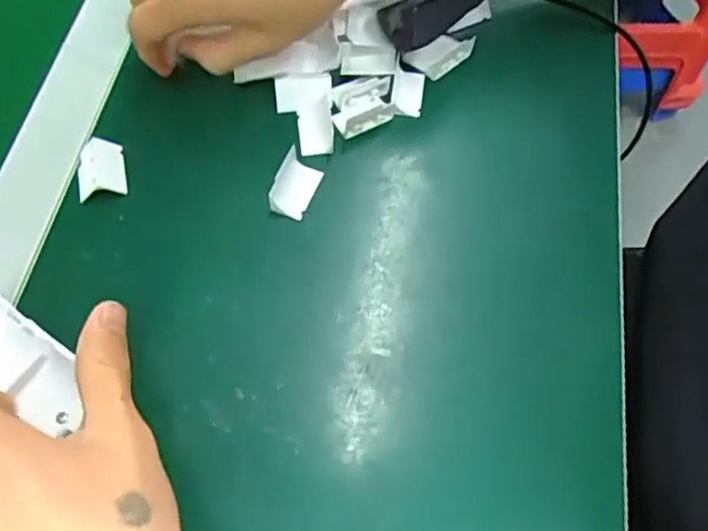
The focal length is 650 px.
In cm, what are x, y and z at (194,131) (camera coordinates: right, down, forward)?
(-9.0, -7.6, 36.5)

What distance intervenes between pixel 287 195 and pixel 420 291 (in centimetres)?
8.7

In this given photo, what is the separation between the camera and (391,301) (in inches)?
12.96

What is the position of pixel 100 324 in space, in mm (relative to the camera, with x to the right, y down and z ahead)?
(-102, 24, 256)

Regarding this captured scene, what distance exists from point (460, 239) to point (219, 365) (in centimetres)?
14.6

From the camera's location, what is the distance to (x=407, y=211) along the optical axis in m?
0.355

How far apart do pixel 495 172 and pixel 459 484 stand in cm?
17.3

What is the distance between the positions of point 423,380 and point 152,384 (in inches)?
5.08

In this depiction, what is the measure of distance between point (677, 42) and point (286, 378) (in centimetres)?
107.0

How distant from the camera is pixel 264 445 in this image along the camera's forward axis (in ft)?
0.995

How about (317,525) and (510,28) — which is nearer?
(317,525)

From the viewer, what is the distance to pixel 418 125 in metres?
0.381

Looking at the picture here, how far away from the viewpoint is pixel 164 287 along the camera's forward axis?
0.327m

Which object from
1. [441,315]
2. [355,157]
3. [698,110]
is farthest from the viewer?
[698,110]

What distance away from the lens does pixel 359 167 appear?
1.192 feet

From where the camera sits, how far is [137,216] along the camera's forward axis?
1.133 feet

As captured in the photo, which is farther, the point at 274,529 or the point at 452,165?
the point at 452,165

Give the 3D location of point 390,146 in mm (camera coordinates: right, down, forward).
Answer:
(21, -68, 372)

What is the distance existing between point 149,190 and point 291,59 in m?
0.113

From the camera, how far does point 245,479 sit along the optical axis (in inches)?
11.89

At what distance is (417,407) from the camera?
0.314m

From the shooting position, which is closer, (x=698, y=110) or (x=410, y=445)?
(x=410, y=445)

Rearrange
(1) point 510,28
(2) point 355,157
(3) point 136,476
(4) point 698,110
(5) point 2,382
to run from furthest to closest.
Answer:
(4) point 698,110
(1) point 510,28
(2) point 355,157
(5) point 2,382
(3) point 136,476
